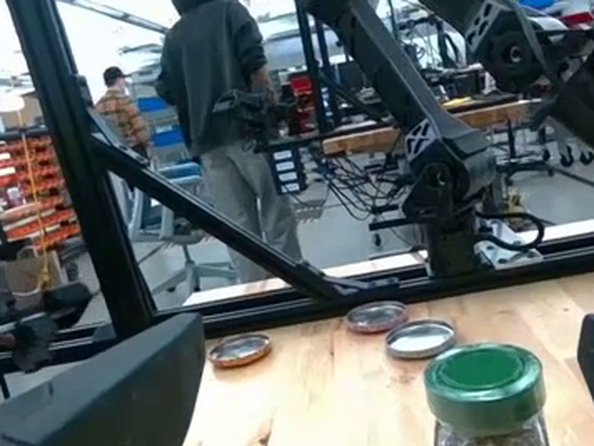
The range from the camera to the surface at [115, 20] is 4.52 m.
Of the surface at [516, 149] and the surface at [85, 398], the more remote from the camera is the surface at [516, 149].
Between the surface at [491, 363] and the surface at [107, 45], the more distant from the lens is the surface at [107, 45].
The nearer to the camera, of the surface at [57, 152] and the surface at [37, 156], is the surface at [57, 152].
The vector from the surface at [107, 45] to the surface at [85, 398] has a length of 4.90 m.
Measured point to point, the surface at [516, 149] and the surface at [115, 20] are 3.40 m apart.
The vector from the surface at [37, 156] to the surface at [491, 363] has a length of 4.08 m.
